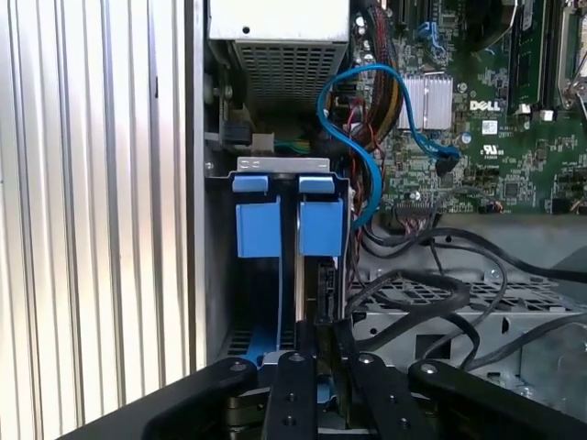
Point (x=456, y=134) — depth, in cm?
Maybe 31.0 cm.
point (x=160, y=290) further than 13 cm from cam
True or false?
True
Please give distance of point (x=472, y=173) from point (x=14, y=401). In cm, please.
The distance is about 46.4 cm.
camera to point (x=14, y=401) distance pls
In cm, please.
Looks like 33.4 cm.
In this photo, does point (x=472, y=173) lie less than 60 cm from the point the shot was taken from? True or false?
True
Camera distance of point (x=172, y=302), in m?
The depth is 0.332 m.
